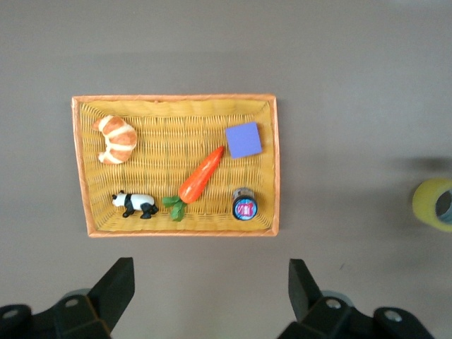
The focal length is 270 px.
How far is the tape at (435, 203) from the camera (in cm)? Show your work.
Actual size ≈ 10.2 cm
Edges: (431, 179), (431, 226)
Size in pixels = 226 - 179 = 47 px
Distance from the camera = focal length × actual size / size in pixels = 270 × 10.2 / 47 = 58.6 cm
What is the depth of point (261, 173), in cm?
58.6
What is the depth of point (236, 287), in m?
0.650
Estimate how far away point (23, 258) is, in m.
0.633
